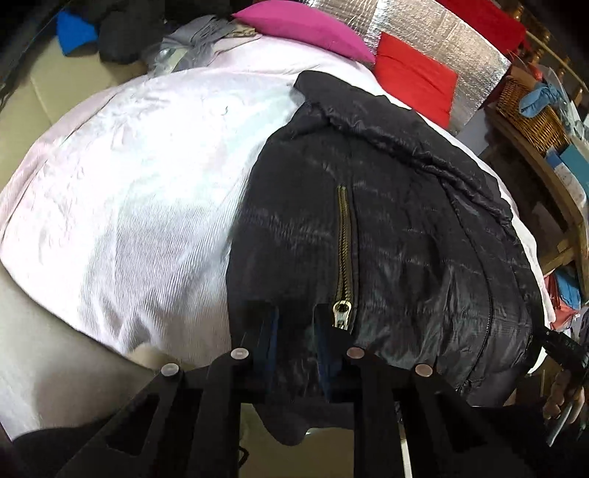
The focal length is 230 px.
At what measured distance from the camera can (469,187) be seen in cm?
26.4

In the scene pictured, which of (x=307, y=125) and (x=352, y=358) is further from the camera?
(x=307, y=125)

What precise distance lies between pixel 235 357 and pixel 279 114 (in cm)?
30.9

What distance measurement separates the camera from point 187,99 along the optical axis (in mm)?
257

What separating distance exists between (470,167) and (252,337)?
401 millimetres

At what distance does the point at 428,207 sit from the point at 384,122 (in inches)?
5.33

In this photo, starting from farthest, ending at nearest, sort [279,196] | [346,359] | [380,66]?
1. [380,66]
2. [279,196]
3. [346,359]

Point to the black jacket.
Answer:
(368, 228)

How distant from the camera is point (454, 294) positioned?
173 mm

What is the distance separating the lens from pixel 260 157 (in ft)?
0.695

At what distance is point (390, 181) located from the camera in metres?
0.245

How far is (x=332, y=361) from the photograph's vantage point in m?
0.073

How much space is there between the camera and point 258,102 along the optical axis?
0.283 metres

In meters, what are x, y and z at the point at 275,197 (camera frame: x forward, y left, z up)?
(0.185, 0.016, 0.045)

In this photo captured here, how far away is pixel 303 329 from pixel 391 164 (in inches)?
9.57

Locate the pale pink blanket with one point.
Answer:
[121, 191]

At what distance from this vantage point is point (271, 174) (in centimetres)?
20.1

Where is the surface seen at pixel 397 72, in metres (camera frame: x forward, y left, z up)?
(0.643, -0.432, 0.751)

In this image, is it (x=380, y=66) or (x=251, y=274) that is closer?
(x=251, y=274)
